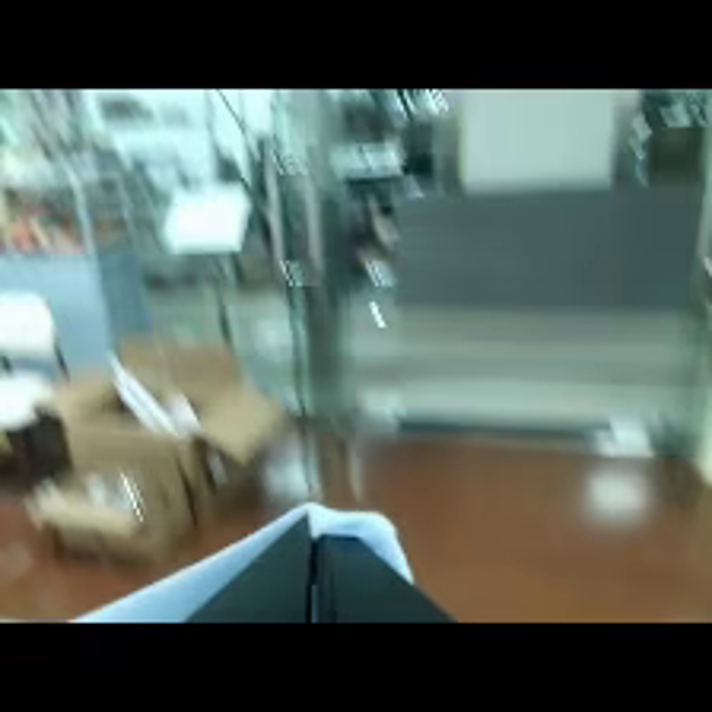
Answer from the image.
Operator: i need the depth for the spot at (195, 510)
(a) 1.0 m
(b) 4.3 m
(c) 2.1 m
(d) 0.5 m
Robot: c
